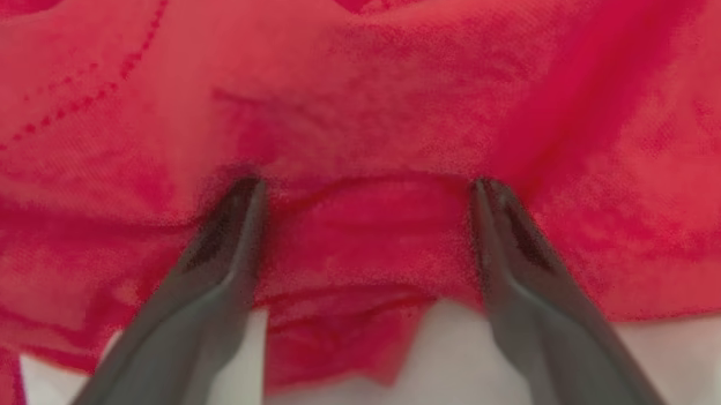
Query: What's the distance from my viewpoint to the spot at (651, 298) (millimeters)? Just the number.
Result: 101
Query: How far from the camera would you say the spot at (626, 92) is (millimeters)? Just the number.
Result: 98
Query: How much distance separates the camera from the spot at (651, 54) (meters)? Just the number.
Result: 0.096
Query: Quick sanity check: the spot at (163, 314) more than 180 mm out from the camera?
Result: No
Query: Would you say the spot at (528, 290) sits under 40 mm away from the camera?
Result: No
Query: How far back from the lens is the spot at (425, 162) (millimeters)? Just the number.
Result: 102
